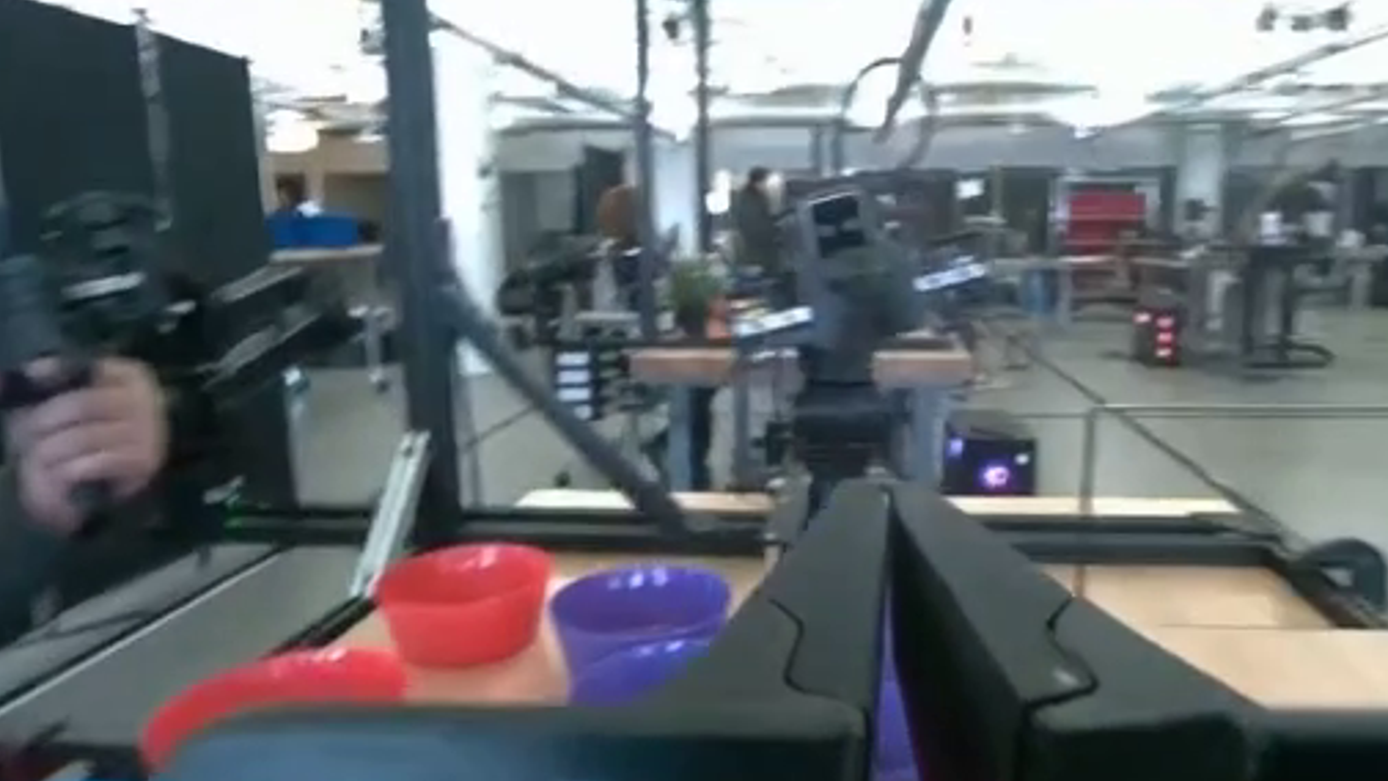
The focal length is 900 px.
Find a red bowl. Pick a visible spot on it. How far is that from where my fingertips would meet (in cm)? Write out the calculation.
Where the fingertips would meet: pixel (902, 547), depth: about 10.9 cm
Red bowl: pixel (482, 631), depth: about 69.1 cm
Forward = object depth - fingertip depth = 69.1 - 10.9 = 58.2 cm
Right of the fingertips: about -26.6 cm
Down from the fingertips: about 16.4 cm
Straight-line distance = sqrt(forward^2 + right^2 + down^2) = sqrt(58.2^2 + (-26.6)^2 + 16.4^2) = 66.1 cm
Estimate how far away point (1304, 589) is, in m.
0.81
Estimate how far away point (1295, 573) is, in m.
0.83
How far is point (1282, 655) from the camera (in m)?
0.57
